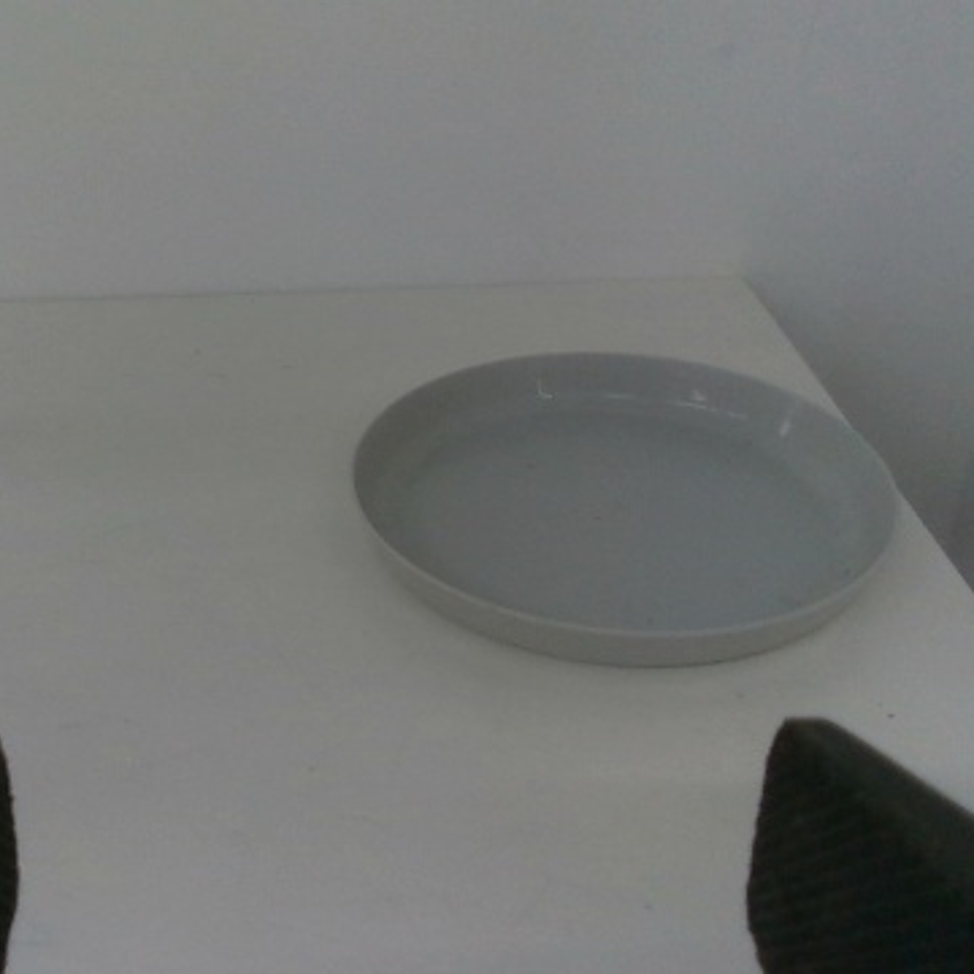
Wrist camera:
| the light grey bowl at pixel (629, 509) distance from fingertips (centimetres) | 34 |
